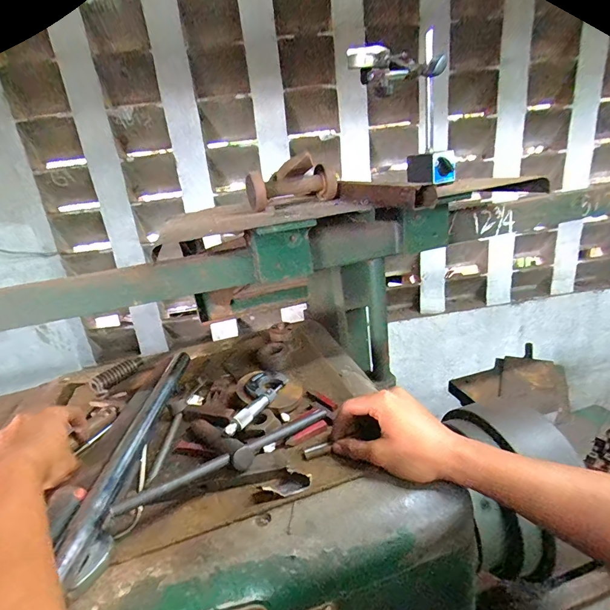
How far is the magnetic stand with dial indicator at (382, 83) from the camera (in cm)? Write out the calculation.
Edge pixels: (408, 55), (408, 182)
True size ≈ 19.4 cm
Size in pixels = 182 − 55 = 127 px
Focal length ≈ 380 px
Depth = focal length × true size / size in pixels = 380 × 19.4 / 127 = 58.0 cm
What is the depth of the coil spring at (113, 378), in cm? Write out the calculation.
Edge pixels: (92, 390), (140, 356)
True size ≈ 10.0 cm
Size in pixels = √((140 − 92)² + (390 − 356)²) = 59 px
Depth = focal length × true size / size in pixels = 380 × 10.0 / 59 = 64.4 cm
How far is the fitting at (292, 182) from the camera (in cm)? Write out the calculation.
Edge pixels: (245, 188), (335, 173)
True size ≈ 14.5 cm
Size in pixels = √((335 − 245)² + (188 − 173)²) = 91 px
Depth = focal length × true size / size in pixels = 380 × 14.5 / 91 = 60.5 cm
